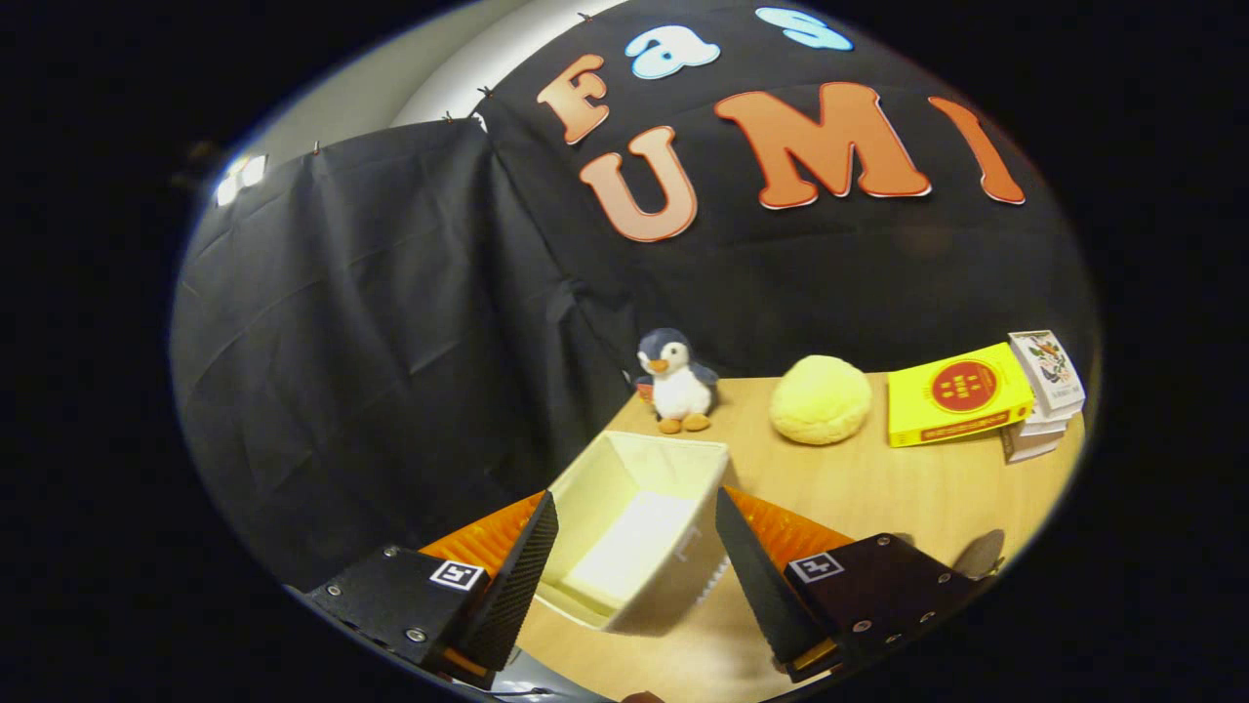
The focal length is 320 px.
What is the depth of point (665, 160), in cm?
58.0
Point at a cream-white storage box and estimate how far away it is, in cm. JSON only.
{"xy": [683, 459], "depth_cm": 37.1}
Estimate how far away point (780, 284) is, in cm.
62.6
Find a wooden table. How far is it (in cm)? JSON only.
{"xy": [878, 499], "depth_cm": 30.4}
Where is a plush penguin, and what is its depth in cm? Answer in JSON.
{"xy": [675, 380], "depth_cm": 60.6}
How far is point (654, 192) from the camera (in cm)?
65.8
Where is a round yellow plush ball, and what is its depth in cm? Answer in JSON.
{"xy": [820, 398], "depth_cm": 41.2}
